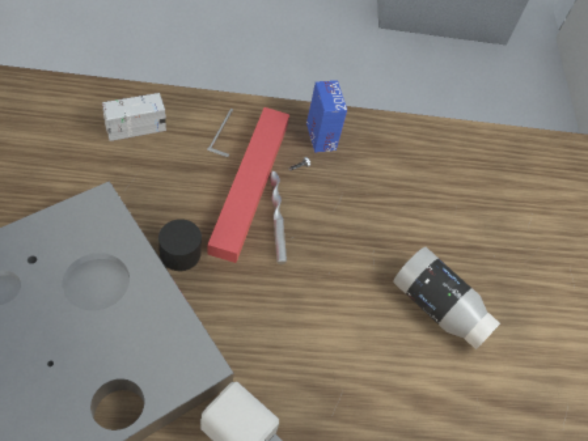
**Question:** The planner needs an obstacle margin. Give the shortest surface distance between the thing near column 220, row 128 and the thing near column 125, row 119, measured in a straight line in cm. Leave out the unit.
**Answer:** 5

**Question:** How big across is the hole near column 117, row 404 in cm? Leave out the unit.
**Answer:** 4

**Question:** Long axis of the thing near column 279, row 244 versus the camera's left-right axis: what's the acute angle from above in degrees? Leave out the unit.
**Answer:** 85

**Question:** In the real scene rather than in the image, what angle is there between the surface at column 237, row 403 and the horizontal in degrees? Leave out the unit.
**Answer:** 0

